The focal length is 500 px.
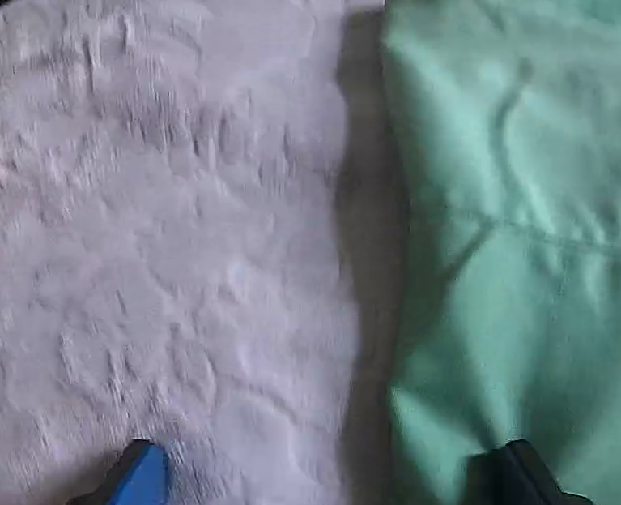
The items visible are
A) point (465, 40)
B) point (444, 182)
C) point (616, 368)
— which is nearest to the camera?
point (616, 368)

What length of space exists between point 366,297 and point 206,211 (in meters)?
0.052

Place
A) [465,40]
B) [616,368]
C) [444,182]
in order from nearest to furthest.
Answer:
[616,368]
[444,182]
[465,40]

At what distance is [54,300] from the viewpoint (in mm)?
127

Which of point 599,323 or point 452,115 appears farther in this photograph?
point 452,115

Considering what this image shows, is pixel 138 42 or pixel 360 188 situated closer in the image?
pixel 360 188

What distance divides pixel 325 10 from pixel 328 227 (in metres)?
0.104

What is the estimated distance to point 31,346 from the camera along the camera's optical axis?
0.120 m

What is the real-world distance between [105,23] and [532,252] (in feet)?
0.595

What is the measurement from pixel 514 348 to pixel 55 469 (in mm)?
117

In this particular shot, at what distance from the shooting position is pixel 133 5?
7.33 inches

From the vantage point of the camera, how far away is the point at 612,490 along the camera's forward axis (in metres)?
0.092

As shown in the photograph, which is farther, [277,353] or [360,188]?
[360,188]

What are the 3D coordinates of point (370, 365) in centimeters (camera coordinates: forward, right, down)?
(12.1, 1.5, 2.8)

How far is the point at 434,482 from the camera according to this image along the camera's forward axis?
0.321 ft

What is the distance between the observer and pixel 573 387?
4.07 inches

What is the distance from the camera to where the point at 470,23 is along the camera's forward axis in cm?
17.0

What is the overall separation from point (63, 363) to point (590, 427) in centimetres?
13.4

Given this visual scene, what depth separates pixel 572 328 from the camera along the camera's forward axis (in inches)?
4.34

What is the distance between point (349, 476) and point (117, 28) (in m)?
0.183

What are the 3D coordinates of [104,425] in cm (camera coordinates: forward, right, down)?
(11.1, -5.2, 4.2)

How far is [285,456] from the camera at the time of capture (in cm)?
10.9

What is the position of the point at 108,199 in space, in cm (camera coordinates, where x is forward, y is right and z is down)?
(14.3, -6.1, -1.7)
